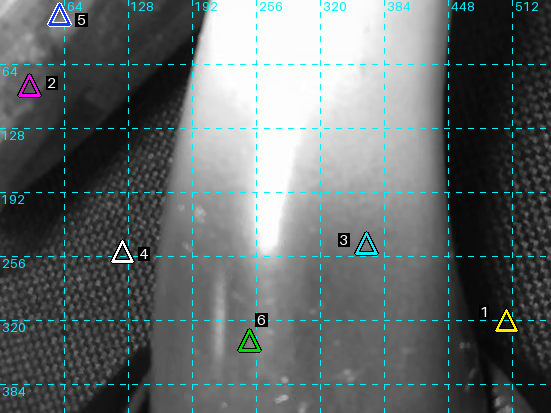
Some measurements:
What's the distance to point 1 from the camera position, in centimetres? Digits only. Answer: 13.1
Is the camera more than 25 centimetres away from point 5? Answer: No.
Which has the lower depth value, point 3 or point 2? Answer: point 3
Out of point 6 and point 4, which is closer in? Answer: point 6
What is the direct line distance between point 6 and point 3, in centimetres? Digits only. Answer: 1.7
